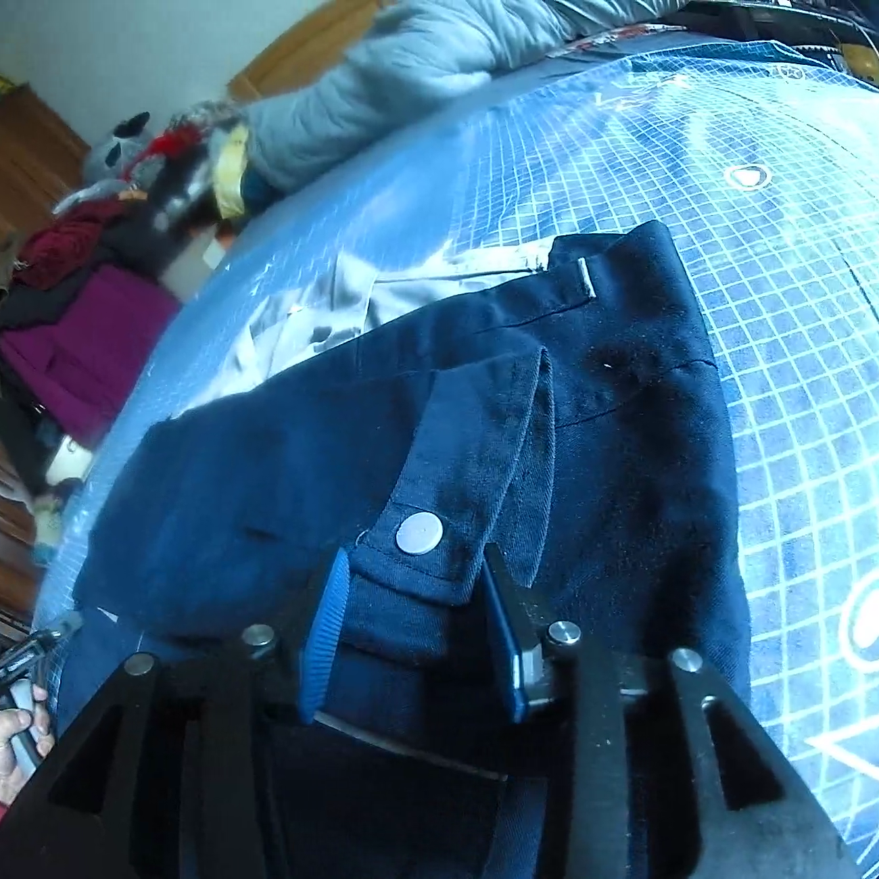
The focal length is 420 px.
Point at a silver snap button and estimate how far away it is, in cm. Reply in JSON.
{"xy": [419, 533], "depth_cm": 14.2}
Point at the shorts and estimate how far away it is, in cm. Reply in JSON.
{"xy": [295, 466], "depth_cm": 19.9}
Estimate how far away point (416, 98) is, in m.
0.677
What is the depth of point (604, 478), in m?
0.120
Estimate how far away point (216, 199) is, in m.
1.026
